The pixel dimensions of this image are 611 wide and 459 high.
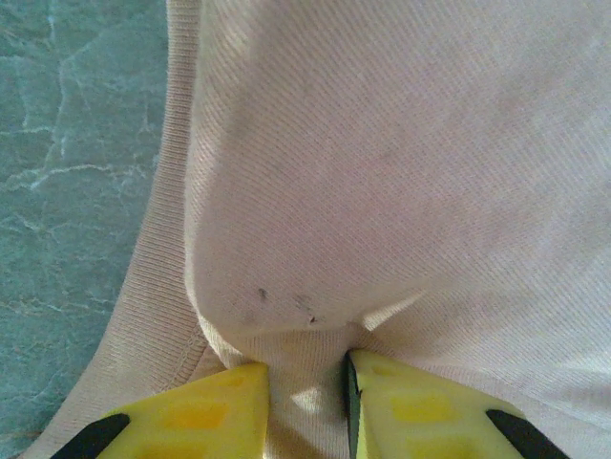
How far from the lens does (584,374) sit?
9.5 centimetres

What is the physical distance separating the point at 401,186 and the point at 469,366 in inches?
2.04

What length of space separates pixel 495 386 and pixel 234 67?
0.100m

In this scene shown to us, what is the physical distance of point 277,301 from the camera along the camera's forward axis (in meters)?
0.082

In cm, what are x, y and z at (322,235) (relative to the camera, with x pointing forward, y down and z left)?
(7.8, 0.1, -0.4)

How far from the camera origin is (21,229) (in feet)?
0.265

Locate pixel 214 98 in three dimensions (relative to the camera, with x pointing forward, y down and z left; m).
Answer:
(0.069, -0.024, 0.016)

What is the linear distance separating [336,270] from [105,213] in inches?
2.00

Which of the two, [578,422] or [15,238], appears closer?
[15,238]

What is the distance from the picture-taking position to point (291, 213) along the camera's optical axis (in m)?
0.076

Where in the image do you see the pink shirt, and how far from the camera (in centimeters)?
(382, 172), 7.5 centimeters

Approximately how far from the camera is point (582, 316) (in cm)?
8.7

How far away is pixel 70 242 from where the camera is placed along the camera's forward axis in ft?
0.269

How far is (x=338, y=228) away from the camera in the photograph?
7.7 centimetres

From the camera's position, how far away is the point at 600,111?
7.3 centimetres

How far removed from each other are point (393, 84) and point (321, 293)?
44mm

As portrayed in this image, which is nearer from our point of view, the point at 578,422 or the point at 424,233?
the point at 424,233

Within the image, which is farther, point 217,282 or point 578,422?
point 578,422
